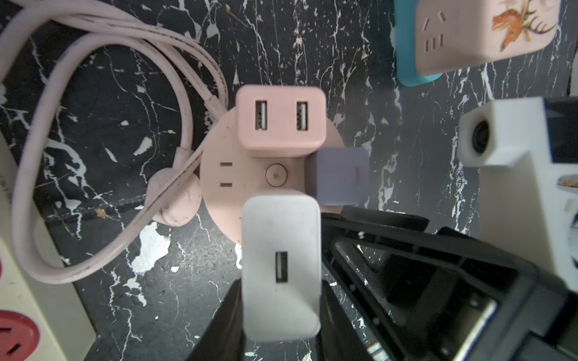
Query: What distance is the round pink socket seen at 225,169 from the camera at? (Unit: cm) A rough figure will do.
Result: 13 centimetres.
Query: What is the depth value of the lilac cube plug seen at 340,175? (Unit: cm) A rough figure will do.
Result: 11 centimetres.
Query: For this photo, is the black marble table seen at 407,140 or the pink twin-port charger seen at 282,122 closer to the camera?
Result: The pink twin-port charger.
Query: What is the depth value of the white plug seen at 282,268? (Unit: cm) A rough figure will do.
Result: 8 centimetres.
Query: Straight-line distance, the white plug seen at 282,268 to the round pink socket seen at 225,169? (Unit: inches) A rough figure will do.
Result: 3 inches.
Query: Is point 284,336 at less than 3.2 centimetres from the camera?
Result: No.
